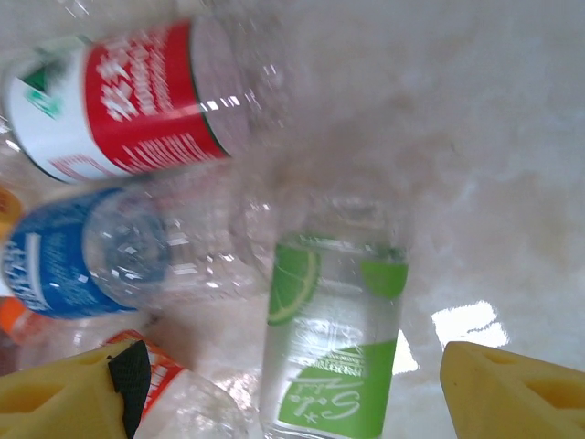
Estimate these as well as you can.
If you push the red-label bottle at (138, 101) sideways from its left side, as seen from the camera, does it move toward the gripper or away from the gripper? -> toward the gripper
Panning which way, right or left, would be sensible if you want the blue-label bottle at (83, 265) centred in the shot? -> left
